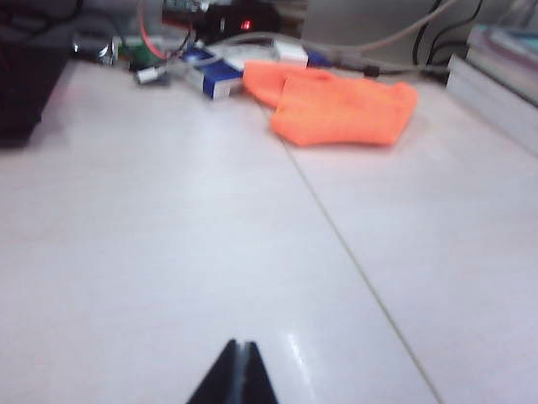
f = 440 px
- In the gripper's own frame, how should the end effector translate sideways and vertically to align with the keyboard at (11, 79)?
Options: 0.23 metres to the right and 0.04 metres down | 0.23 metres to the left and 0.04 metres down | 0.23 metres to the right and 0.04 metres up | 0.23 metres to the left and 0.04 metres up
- 0.23 metres to the left and 0.04 metres down
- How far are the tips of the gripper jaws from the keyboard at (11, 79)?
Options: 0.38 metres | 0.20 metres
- 0.38 metres
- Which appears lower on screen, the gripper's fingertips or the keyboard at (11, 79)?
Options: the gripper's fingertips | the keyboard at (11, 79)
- the gripper's fingertips
